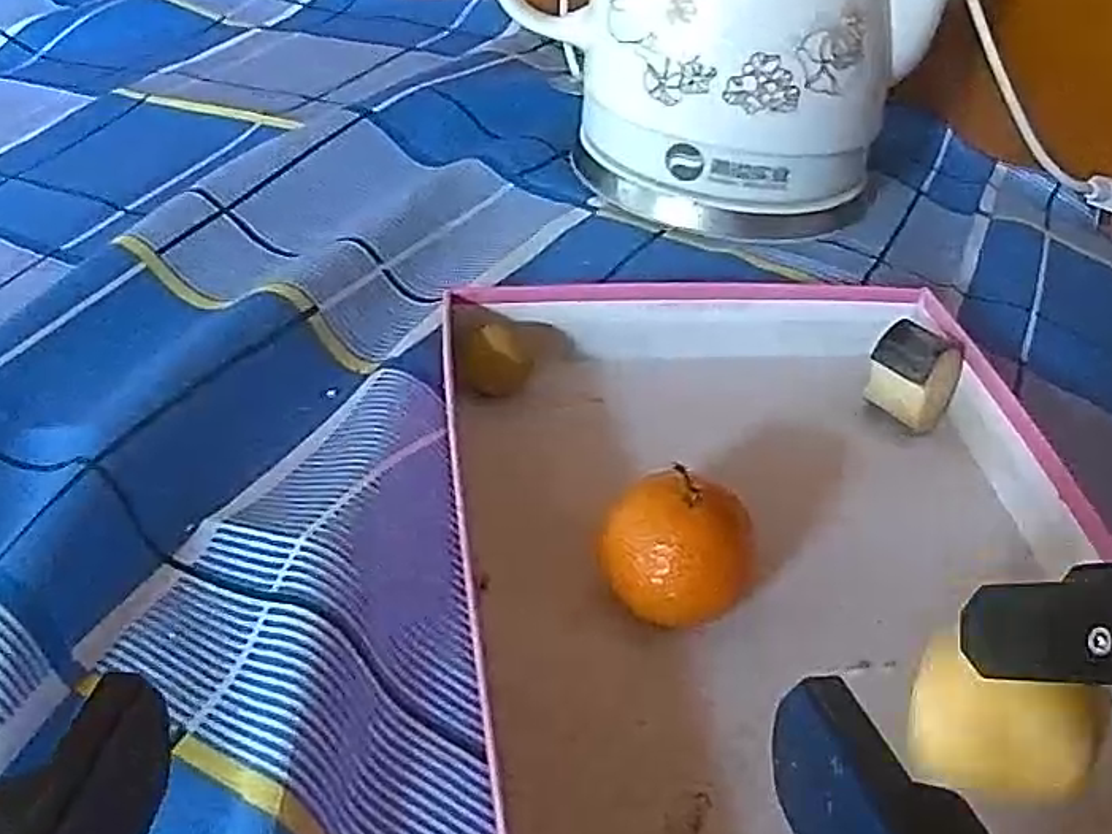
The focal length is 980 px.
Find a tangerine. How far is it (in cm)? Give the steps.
Pixel: (674, 544)
Edges: (643, 478), (712, 617)
Apparent span = √((712 − 643)² + (617 − 478)²) = 155 px
Actual span ≈ 4.1 cm
Distance from the camera = focal length × actual span ÷ apparent span = 980 × 4.1 ÷ 155 = 25.9 cm
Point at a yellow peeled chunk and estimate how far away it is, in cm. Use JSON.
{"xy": [1000, 738], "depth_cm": 16.9}
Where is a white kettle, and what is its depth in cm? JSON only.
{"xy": [744, 35], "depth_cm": 37.9}
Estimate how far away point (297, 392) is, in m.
0.33
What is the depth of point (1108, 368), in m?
0.36
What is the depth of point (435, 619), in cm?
25.4
